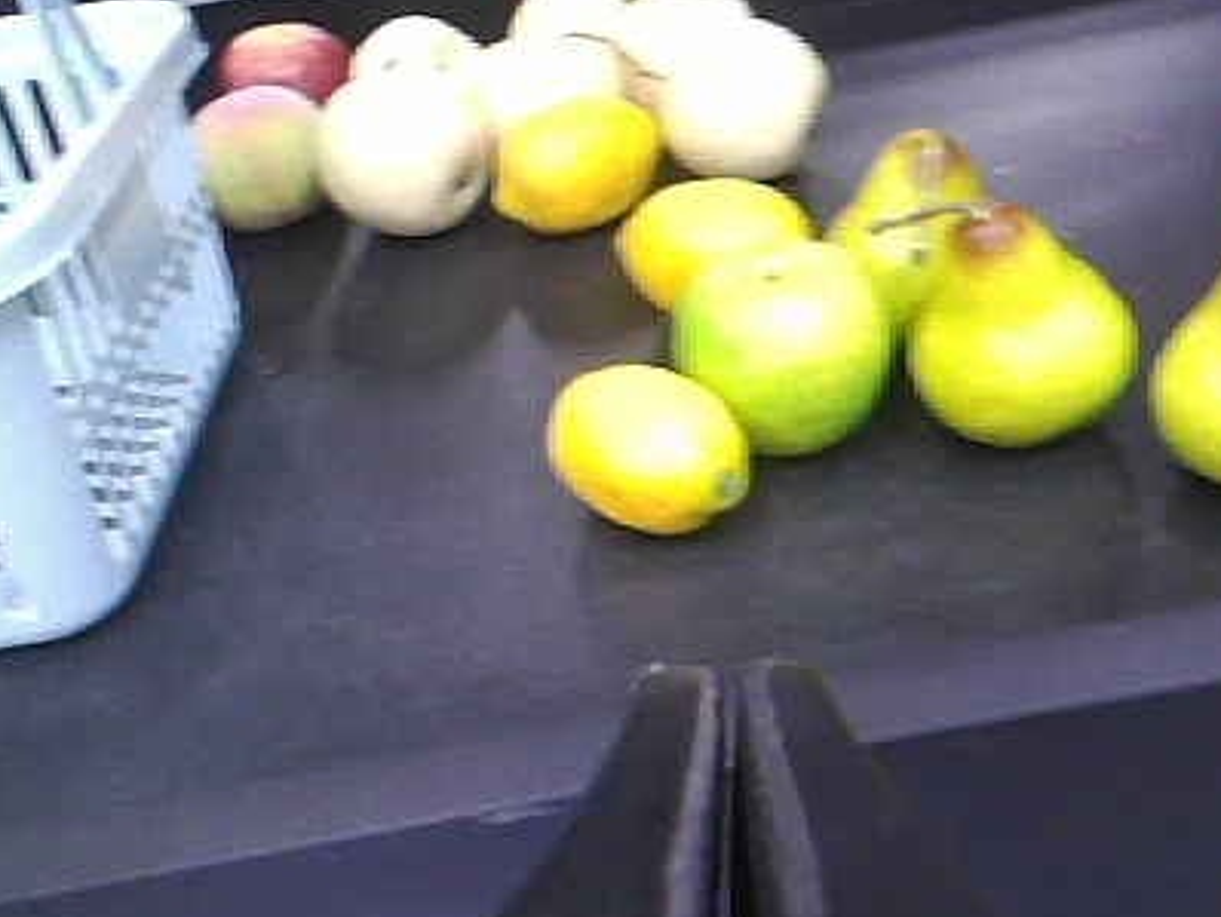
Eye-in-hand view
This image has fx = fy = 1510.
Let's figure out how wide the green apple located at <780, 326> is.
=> 8.2 cm wide.
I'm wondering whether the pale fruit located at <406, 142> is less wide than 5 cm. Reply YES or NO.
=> NO
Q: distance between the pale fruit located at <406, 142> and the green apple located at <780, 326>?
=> Just about 29.2 cm.
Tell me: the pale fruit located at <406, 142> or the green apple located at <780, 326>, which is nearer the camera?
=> The green apple is closest.
